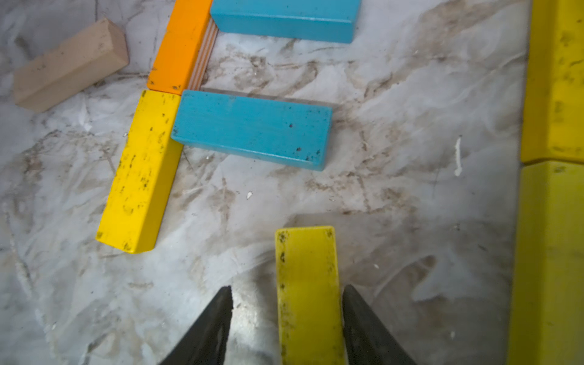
- Need the left-right offset of the building blocks at 253,126 wrt the fingertips. Answer in centimeters.
- Left by 2 cm.
- how much do i slide the jaws over and up or down so they're lined up on the orange block at 180,47
[a] right by 7 cm; down by 10 cm
[b] left by 7 cm; up by 10 cm
[c] left by 7 cm; down by 10 cm
[d] right by 7 cm; up by 10 cm
- b
- Measured only along the gripper's pointing direction, how far away from the fingertips is the building blocks at 253,126?
[a] 2 cm
[b] 5 cm
[c] 10 cm
[d] 1 cm
- b
- How much more forward travel do the fingers need to be level with the orange block at 180,47?
[a] 4 cm
[b] 9 cm
[c] 2 cm
[d] 1 cm
- b
- Give the up/down error between the gripper's forward axis and the building blocks at 253,126, measured in the wrist camera view.
[a] up by 6 cm
[b] down by 6 cm
- a
